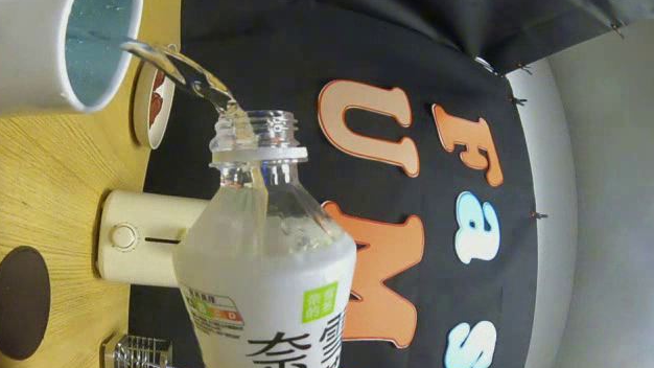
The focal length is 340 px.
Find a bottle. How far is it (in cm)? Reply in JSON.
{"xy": [266, 254], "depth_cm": 8.2}
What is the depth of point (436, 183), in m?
0.80
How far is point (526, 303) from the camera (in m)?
0.92
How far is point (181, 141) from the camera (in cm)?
65.2
